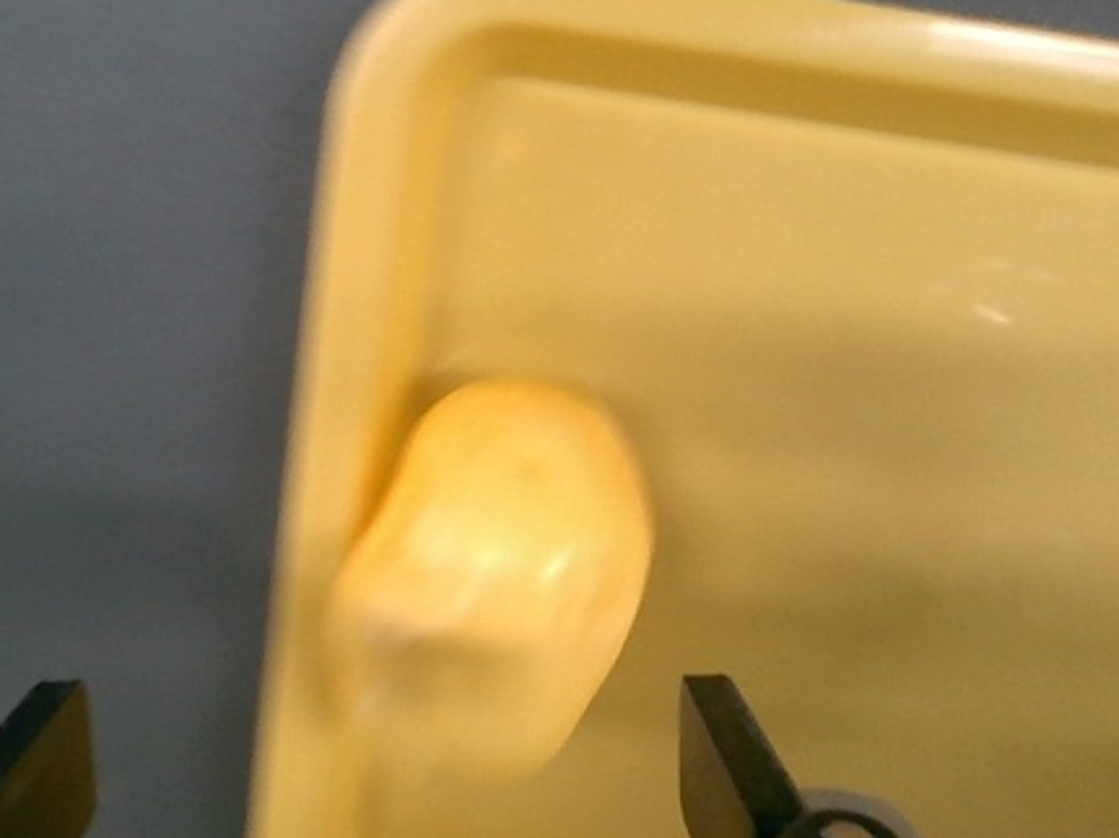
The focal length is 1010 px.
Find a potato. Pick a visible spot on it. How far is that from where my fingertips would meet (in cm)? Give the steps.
Where the fingertips would meet: at (388, 744), depth ≈ 16.4 cm
Potato: at (494, 572), depth ≈ 22.3 cm
Ahead = object depth - fingertip depth = 22.3 - 16.4 = 5.9 cm
Right of the fingertips ≈ 2.0 cm
Down from the fingertips ≈ -1.6 cm
Straight-line distance = sqrt(ahead^2 + right^2 + down^2) = sqrt(5.9^2 + 2.0^2 + (-1.6)^2) = 6.4 cm
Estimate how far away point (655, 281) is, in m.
0.24
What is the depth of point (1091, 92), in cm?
20.2
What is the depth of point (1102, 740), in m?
0.27
